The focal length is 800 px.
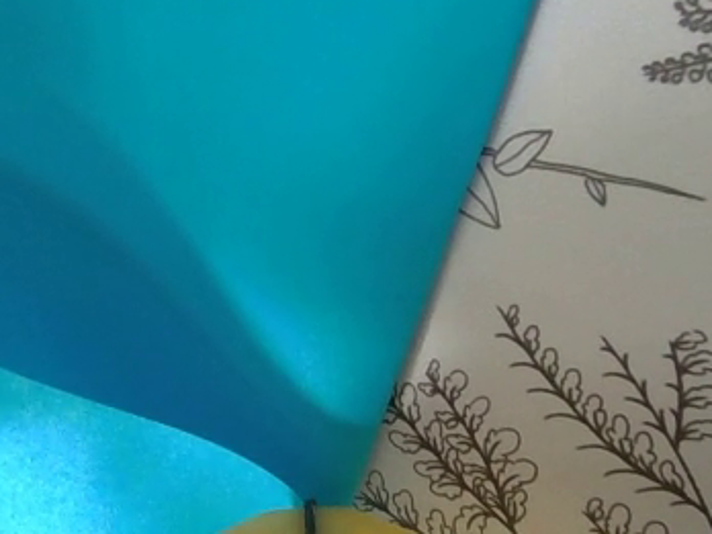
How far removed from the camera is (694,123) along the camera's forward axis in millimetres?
70

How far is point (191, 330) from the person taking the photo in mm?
103

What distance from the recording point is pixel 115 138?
3.98 inches

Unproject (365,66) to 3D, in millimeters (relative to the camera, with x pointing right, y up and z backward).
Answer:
(1, 21, -82)

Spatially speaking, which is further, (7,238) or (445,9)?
(7,238)

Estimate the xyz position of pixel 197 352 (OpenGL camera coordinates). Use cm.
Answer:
(-2.1, -1.1, -10.4)

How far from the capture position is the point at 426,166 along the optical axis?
0.271ft

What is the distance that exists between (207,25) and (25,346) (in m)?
0.06

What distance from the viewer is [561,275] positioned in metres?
0.08

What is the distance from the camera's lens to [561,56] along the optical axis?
74 mm

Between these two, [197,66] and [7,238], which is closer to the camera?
[197,66]

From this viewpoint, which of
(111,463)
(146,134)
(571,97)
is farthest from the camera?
(111,463)

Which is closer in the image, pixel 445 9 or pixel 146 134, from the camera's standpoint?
pixel 445 9

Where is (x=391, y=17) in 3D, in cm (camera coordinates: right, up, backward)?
(0.3, 2.5, -7.9)

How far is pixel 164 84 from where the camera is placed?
0.310ft

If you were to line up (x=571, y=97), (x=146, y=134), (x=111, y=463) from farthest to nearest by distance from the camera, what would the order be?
1. (x=111, y=463)
2. (x=146, y=134)
3. (x=571, y=97)

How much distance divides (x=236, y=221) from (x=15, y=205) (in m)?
0.04

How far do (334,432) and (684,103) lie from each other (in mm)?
54

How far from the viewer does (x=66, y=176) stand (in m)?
0.11

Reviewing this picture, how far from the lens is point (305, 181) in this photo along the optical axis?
89mm

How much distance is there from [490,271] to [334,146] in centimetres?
2.1

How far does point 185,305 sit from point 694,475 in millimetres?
61

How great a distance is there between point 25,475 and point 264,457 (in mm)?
54
